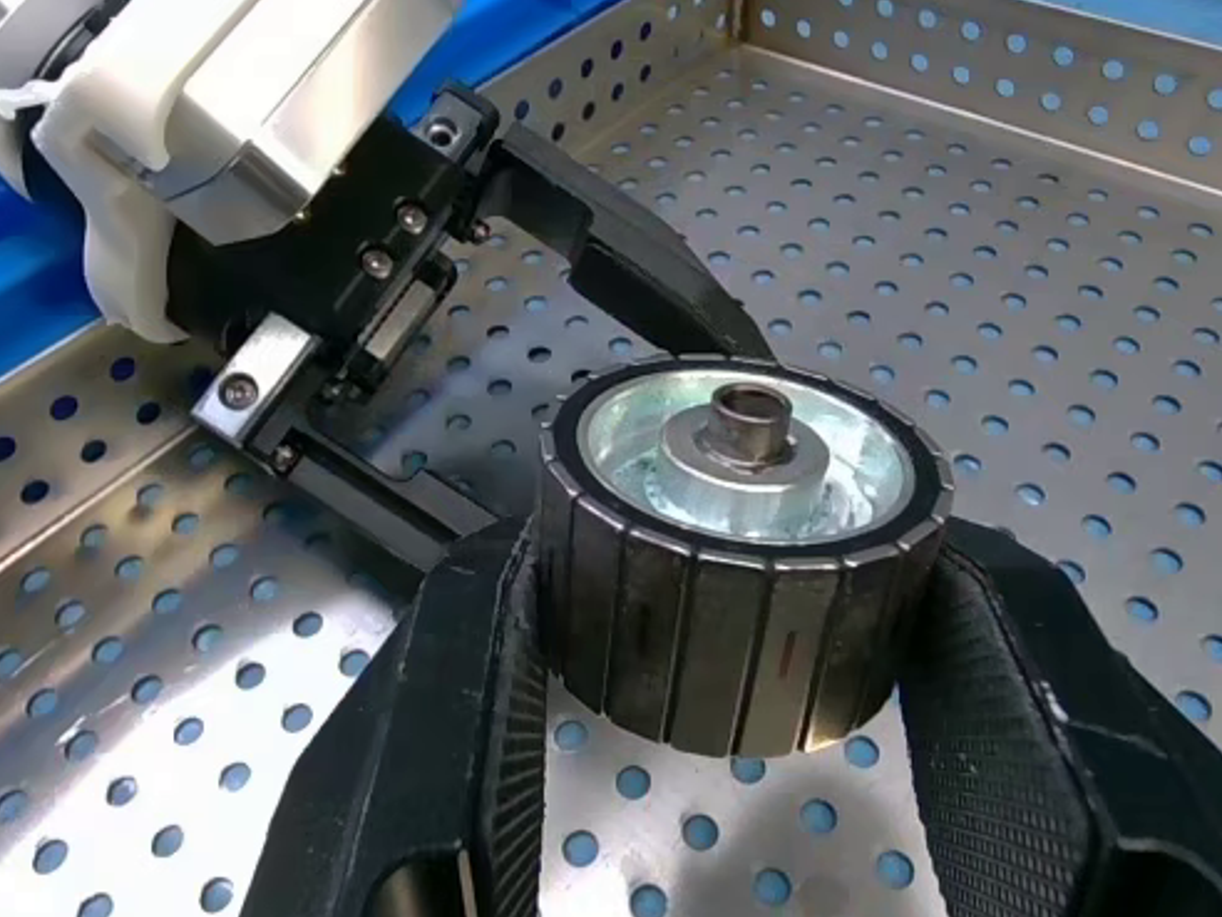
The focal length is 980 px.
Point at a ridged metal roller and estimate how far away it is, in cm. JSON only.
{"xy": [741, 510], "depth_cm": 7.9}
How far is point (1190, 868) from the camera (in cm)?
5.6
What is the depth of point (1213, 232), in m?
0.276
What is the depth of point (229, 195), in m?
0.120
